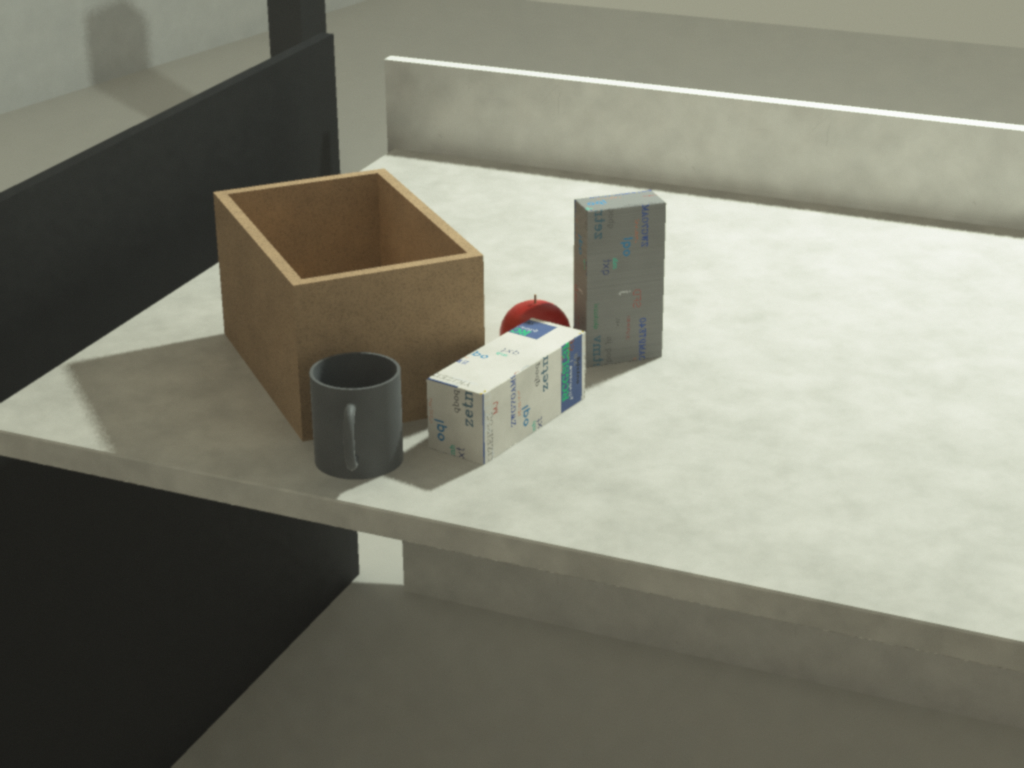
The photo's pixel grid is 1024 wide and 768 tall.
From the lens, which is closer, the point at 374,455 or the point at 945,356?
the point at 374,455

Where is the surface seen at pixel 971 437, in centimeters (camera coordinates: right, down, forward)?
(46.3, 5.4, 192.8)

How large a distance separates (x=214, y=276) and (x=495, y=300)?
1.163ft

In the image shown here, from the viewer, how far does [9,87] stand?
5.54 meters

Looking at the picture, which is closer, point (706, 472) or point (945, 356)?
point (706, 472)

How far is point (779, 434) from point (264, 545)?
112.1 cm

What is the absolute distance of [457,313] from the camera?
6.376ft

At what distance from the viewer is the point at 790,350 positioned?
2126 millimetres

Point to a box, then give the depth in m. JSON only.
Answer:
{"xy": [619, 276], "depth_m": 2.054}

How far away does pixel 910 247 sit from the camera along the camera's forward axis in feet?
7.91

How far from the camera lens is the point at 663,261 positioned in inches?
81.26

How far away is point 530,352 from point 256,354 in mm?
314

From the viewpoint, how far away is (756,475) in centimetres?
185.7

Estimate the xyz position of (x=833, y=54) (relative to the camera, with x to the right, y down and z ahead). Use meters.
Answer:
(1.017, -1.042, 6.046)

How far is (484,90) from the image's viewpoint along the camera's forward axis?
2695 millimetres

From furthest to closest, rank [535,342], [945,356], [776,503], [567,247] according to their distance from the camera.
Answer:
1. [567,247]
2. [945,356]
3. [535,342]
4. [776,503]

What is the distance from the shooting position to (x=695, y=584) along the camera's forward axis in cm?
169.2

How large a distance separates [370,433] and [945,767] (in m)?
1.22
